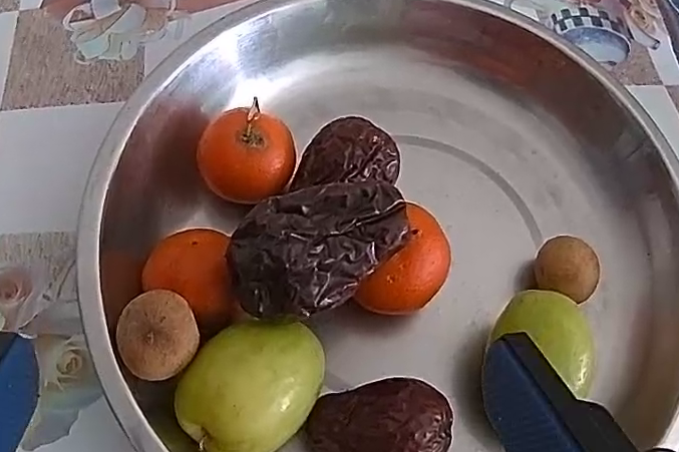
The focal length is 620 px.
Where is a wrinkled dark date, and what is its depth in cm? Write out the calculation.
Location: (300, 255)
Endpoints: (229, 272), (408, 224)
Apparent span = √((408 − 229)² + (272 − 224)²) = 185 px
Actual span ≈ 5.3 cm
Depth = focal length × actual span / apparent span = 620 × 5.3 / 185 = 17.8 cm
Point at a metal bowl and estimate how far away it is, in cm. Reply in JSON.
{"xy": [523, 146], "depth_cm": 24.5}
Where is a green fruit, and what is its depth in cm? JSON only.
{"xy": [250, 386], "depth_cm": 16.2}
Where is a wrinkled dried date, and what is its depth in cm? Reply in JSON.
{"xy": [389, 431], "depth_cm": 16.3}
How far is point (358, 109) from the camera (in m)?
0.253
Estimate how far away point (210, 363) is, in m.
0.167
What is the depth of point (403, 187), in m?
0.237
